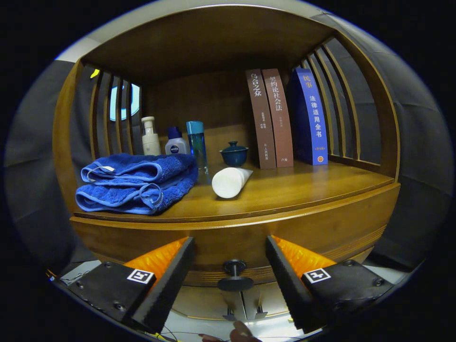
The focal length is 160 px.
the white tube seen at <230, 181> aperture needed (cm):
3.7
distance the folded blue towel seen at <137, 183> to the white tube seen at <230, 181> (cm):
12.4
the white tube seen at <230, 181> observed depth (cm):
18.8
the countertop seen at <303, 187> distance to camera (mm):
191
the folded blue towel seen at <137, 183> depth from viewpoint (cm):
18.1
